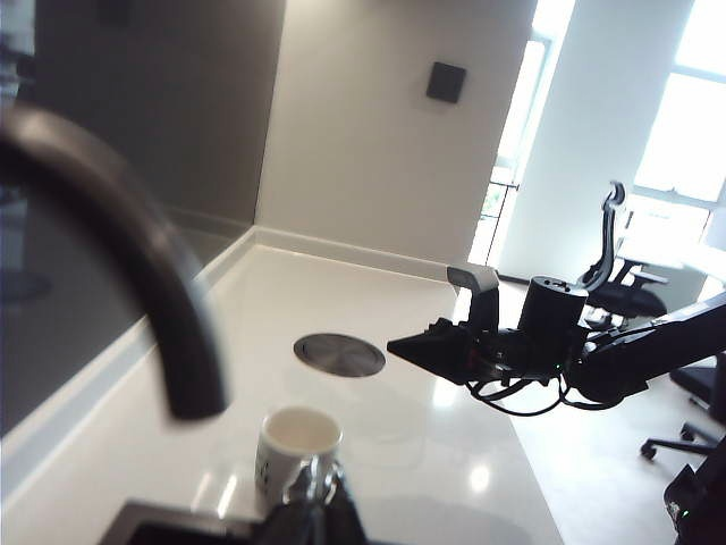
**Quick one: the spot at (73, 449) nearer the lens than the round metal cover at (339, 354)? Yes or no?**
Yes

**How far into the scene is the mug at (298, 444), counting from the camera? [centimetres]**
55.1 cm

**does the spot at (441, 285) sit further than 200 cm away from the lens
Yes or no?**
No

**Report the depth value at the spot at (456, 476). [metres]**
0.654 m

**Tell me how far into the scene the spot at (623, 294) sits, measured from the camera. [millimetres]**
2951 mm

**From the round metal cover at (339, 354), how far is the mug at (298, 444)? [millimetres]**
352 mm

